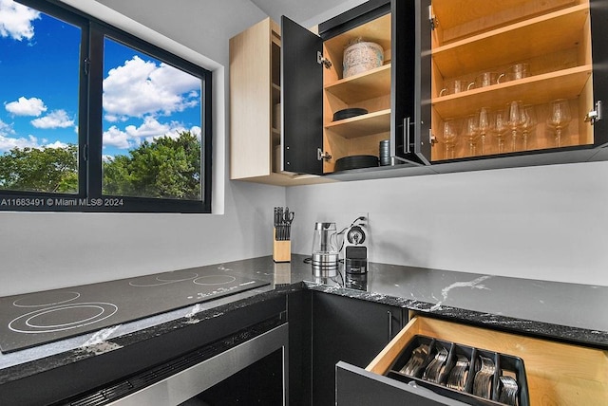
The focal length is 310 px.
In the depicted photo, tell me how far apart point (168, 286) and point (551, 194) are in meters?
1.72

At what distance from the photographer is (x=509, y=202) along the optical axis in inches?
57.9

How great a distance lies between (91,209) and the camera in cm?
136

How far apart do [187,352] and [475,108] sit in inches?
61.4

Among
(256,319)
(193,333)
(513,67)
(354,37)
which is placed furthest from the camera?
(354,37)

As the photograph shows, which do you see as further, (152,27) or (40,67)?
(152,27)

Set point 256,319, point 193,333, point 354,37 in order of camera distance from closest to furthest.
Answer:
point 193,333 → point 256,319 → point 354,37

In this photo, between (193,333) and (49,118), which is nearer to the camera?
(193,333)

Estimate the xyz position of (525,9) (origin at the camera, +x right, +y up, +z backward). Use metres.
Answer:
(1.02, 0.89, -1.41)

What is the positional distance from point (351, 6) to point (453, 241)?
1.63 metres

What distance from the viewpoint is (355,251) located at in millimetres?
1544

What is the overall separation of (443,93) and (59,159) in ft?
5.87

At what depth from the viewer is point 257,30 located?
1732mm

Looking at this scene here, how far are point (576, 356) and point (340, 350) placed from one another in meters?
0.75

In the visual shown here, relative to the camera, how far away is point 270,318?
1.21 meters

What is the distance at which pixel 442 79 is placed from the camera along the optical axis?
1.59 metres

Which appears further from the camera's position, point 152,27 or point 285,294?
point 152,27

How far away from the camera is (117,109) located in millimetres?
1495

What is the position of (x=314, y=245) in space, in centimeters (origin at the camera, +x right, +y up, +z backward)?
(7, -28, -206)

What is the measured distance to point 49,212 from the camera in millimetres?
1213

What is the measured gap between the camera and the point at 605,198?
128cm

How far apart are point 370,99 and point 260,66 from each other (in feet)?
2.26

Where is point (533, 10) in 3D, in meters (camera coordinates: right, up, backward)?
(1.05, 0.88, -1.41)
